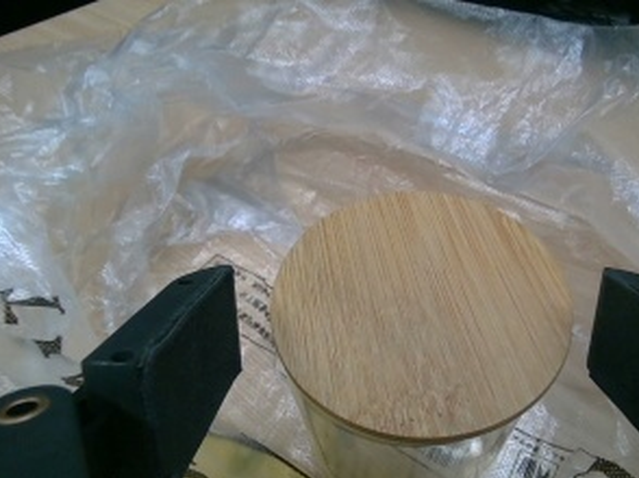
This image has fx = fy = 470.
Where would the plastic bag seen at (135, 164) land, bottom or top, once the image is given a quarter-turn counterclockwise? Answer: bottom
If a grasp were aimed at the exact centre of this view, on which side of the wooden lid would the gripper close, right or left? Answer: left
